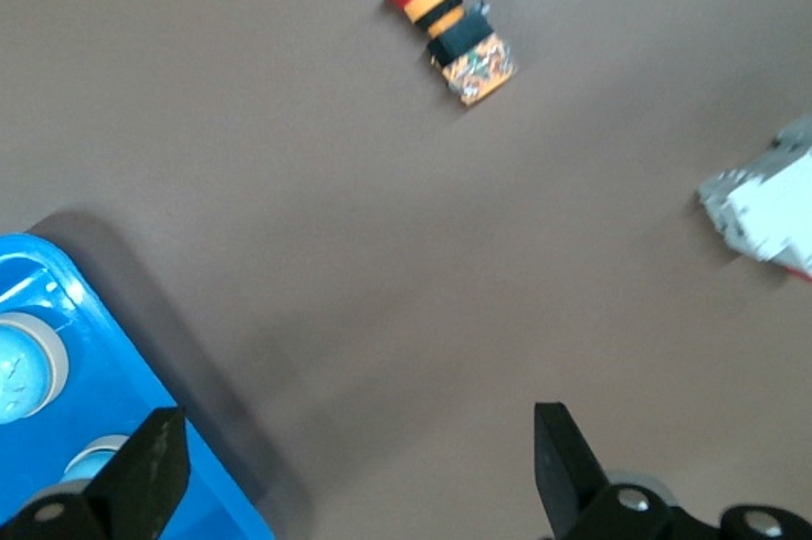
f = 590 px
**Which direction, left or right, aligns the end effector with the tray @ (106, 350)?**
left

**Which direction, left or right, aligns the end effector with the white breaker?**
right

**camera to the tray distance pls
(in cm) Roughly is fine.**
~37 cm

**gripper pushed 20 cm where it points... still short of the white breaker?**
no

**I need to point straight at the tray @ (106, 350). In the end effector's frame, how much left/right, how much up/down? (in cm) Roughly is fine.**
17 cm left; 6 cm down

